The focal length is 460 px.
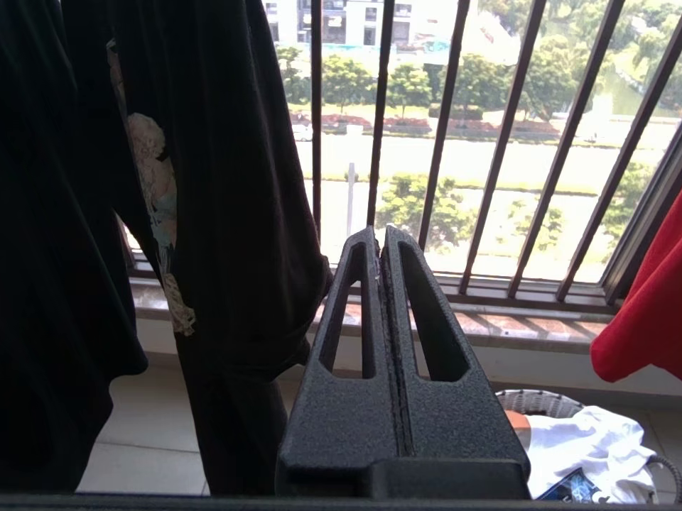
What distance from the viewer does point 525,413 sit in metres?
0.954

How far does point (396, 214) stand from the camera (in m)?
1.136

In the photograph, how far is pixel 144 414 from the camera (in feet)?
4.344

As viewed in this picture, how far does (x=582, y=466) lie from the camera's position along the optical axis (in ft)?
2.771

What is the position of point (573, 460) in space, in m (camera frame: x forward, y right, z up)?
(0.857, 0.436, -0.385)

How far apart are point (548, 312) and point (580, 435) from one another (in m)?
0.416

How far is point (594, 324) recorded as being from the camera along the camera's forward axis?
1229 mm

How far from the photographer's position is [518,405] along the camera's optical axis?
969 mm

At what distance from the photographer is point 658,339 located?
0.529 meters

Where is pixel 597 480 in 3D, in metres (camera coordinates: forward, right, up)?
(0.820, 0.461, -0.405)

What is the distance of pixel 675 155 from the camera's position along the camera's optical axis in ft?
3.287

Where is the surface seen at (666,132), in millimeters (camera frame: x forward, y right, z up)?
(991, 701, 265)

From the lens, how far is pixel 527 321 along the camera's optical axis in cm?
124.3
